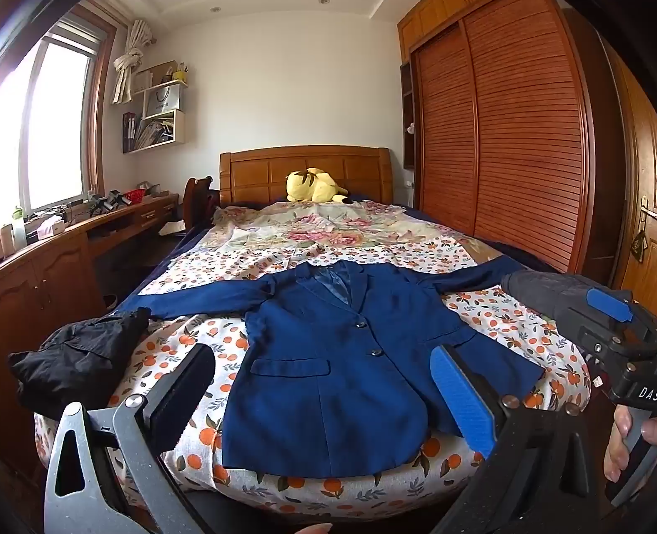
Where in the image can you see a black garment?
(78, 362)

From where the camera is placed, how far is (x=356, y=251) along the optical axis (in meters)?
1.010

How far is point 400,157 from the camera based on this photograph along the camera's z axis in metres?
2.099

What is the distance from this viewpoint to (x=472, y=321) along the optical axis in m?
0.521

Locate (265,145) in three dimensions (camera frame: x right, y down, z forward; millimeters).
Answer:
(-509, -999, 1902)

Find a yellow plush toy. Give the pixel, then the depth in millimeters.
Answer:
(314, 186), 1793 millimeters

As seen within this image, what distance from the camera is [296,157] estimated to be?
1.915 metres

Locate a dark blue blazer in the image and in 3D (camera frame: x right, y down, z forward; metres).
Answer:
[328, 379], at (0.001, 0.169, 0.362)

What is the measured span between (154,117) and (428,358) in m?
2.300

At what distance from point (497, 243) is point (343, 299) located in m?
0.765

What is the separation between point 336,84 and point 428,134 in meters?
0.900

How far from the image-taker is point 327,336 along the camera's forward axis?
1.569 ft

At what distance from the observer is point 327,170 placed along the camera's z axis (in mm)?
1974

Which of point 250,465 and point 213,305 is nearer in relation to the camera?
point 250,465

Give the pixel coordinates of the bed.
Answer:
(211,341)

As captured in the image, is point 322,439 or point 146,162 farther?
point 146,162

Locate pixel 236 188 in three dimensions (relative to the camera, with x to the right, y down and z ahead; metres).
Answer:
(-0.720, -0.625, 1.891)

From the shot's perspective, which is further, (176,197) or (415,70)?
(176,197)

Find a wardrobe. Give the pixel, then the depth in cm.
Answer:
[503, 133], 86.1 cm

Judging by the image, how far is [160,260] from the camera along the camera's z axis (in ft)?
3.814

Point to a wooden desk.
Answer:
[57,250]

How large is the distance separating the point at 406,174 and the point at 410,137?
1.162ft

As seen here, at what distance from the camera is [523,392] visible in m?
0.276
